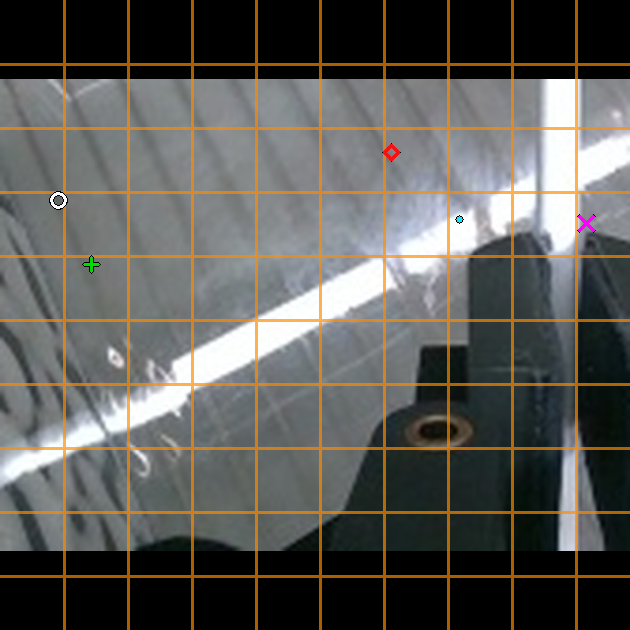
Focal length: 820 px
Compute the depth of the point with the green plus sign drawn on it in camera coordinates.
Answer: 0.170 m from the camera.
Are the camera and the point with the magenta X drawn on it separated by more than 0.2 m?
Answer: nope
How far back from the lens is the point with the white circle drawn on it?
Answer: It's about 0.174 m away.
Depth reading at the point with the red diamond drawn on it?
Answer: Depth: 0.167 m.
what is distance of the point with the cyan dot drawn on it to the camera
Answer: Roughly 0.162 m.
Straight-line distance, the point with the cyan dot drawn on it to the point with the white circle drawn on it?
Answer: ~0.080 m
